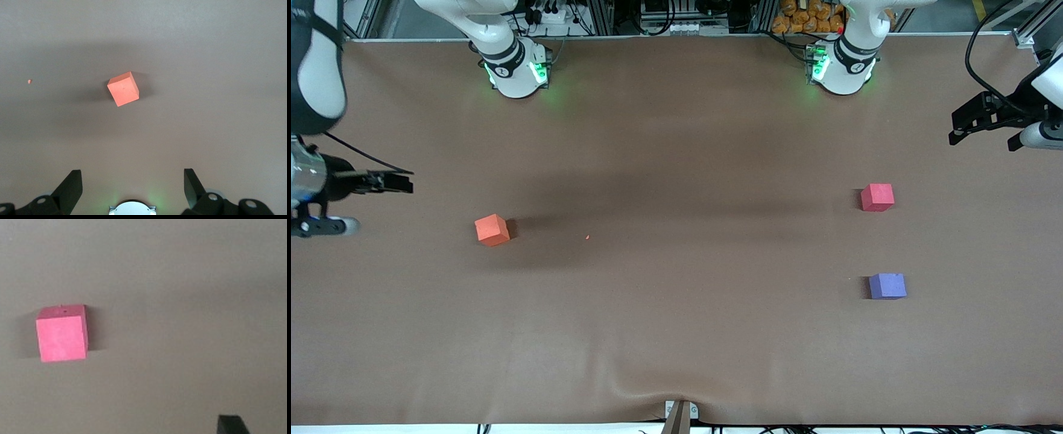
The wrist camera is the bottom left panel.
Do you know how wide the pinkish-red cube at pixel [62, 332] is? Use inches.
3 in
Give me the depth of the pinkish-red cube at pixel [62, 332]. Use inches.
23 in
